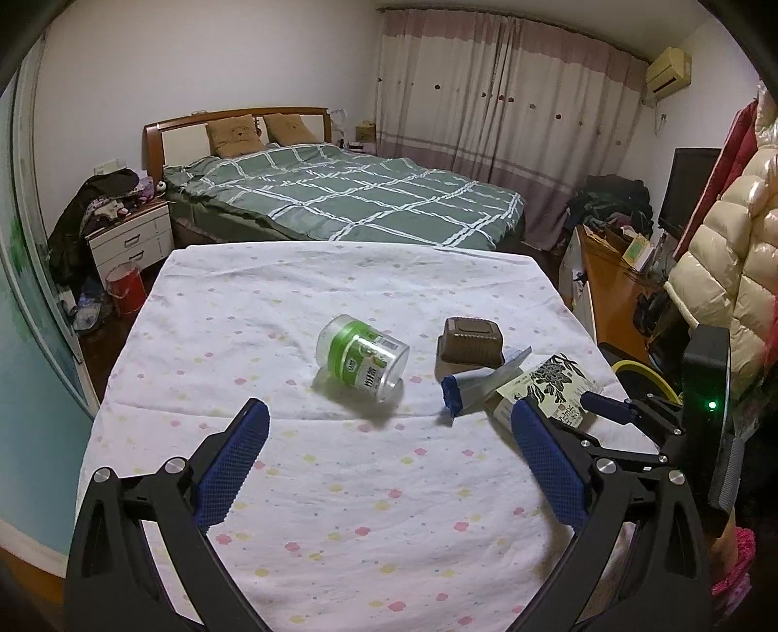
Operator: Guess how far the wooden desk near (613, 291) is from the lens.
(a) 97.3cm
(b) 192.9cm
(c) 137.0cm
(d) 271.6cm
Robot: (a)
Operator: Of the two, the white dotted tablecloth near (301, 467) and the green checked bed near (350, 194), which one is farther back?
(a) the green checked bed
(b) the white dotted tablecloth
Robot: (a)
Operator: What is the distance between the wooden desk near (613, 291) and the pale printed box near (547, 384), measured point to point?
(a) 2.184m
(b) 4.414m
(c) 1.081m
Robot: (c)
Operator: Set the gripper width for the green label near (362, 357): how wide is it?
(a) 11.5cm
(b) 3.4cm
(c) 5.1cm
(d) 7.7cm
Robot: (c)
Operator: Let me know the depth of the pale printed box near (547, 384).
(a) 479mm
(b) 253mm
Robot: (b)
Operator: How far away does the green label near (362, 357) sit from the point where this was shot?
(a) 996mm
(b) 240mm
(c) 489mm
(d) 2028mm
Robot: (b)
